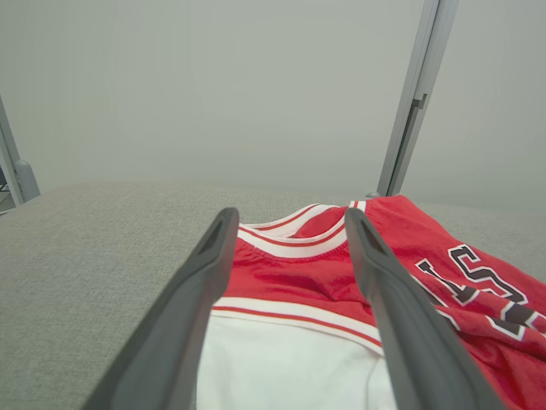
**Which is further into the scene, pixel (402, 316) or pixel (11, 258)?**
pixel (11, 258)

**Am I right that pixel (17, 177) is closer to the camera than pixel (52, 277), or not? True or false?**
false

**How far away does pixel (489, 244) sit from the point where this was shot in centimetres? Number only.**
32.0

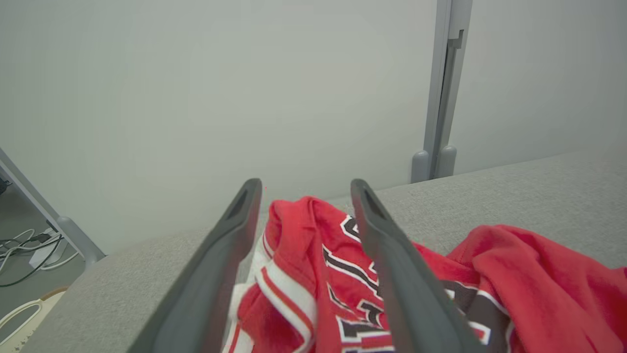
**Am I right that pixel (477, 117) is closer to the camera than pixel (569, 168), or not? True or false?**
false

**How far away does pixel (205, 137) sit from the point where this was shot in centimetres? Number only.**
52.6

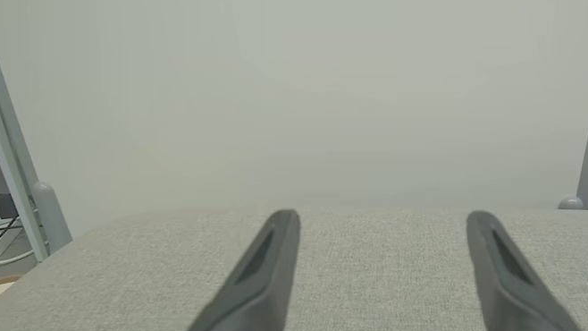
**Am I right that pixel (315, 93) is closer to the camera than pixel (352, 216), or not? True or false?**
false

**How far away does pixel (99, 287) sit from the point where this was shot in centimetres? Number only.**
37.6

